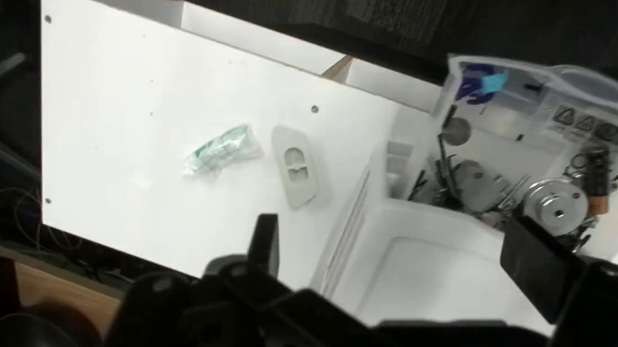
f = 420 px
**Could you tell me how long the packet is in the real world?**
8.2 cm.

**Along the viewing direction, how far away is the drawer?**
30.3 cm.

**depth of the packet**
45.0 cm.

